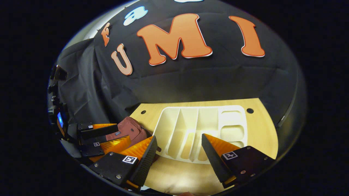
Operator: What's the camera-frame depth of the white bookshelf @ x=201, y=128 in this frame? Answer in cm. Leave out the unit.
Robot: 40.5
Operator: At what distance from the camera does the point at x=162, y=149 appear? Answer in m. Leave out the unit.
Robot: 0.357
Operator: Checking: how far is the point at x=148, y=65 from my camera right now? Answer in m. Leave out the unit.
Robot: 0.501
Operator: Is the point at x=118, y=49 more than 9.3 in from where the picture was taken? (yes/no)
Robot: Yes.
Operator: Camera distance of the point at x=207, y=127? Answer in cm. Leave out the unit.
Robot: 39.5
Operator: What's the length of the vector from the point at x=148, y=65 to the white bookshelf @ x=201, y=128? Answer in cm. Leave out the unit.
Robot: 52.0
